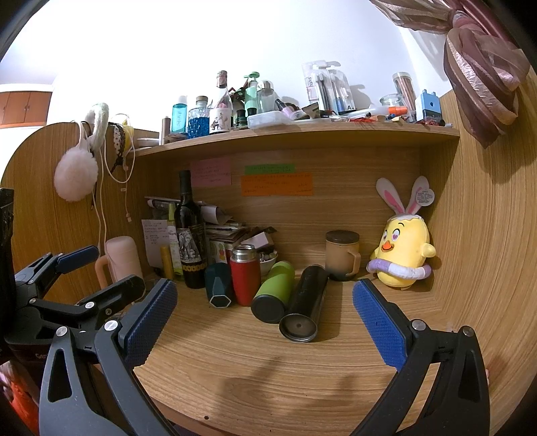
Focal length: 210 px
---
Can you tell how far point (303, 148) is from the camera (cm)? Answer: Roughly 51.8 cm from the viewpoint.
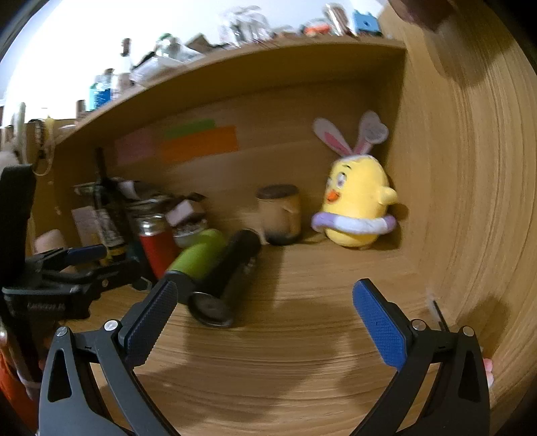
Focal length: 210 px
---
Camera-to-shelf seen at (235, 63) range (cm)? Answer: About 23.2 cm from the camera.
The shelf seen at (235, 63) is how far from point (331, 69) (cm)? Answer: I'd say 18.3 cm.
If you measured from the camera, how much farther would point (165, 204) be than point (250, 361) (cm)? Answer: Point (165, 204) sits 26.2 cm further back.
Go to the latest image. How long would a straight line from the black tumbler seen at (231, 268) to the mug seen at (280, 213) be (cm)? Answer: Somewhere around 16.7 cm.
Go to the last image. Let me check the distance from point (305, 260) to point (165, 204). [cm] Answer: Looks like 34.1 cm.
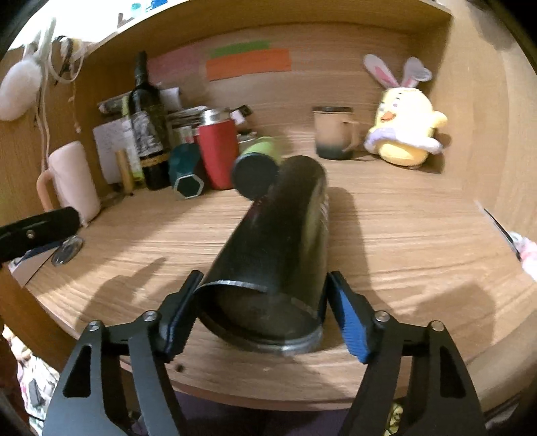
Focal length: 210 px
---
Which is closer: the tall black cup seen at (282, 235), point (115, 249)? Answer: The nearer one is the tall black cup seen at (282, 235).
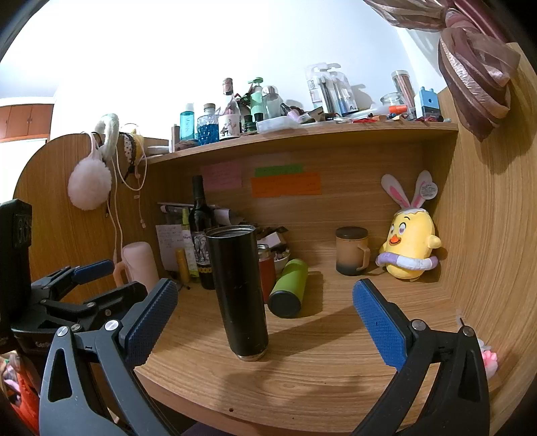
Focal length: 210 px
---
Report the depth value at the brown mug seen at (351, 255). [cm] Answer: I'd estimate 49.1 cm.
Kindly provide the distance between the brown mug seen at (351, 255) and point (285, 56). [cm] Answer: They're about 63.5 cm apart.
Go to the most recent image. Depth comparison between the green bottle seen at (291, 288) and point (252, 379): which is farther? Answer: The more distant is the green bottle seen at (291, 288).
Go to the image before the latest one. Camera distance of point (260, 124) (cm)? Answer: Around 46.9 cm.
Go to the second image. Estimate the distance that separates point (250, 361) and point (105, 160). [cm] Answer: Around 68.1 cm, point to point.
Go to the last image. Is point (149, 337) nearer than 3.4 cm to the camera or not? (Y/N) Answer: N.
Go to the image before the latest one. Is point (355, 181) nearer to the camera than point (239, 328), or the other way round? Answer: Point (239, 328) is closest.
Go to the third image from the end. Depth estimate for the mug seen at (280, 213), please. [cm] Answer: 40.8 cm.
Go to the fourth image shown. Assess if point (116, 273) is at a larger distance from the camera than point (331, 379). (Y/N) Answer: Y.
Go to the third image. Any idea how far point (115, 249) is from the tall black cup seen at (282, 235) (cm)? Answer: approx 22.2 cm
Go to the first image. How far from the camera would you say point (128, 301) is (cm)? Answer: About 11.4 cm.
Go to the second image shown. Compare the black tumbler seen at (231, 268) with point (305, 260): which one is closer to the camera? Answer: The black tumbler seen at (231, 268), I think.
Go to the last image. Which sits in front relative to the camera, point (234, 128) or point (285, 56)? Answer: Point (234, 128) is closer.
